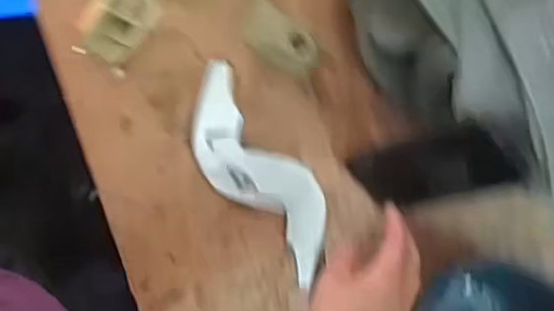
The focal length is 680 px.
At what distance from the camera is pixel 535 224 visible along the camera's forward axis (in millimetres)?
784

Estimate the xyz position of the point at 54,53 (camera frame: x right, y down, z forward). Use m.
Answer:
(-0.209, -0.094, 0.605)

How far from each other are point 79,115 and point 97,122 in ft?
0.059

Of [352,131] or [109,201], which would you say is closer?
[109,201]

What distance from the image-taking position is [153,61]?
0.624 meters

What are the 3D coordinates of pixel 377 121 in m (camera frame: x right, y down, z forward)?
(0.098, -0.036, 0.710)

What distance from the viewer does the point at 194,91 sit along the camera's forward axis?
0.648 metres

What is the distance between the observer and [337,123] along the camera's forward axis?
70.3cm

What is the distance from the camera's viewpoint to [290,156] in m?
0.693

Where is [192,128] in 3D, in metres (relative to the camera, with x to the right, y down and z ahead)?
(-0.083, -0.026, 0.654)

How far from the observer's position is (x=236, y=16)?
64.6 centimetres

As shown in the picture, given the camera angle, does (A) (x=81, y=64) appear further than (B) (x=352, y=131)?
No

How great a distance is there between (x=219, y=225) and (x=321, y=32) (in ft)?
0.712

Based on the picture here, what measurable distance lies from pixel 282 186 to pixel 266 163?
0.094 ft

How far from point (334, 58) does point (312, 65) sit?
3.0 cm

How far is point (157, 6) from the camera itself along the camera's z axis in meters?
0.608

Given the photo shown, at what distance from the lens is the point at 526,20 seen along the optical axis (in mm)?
569

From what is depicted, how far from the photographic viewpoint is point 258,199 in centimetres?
68.3

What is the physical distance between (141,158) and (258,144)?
119 mm

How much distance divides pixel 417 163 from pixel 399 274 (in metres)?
0.327
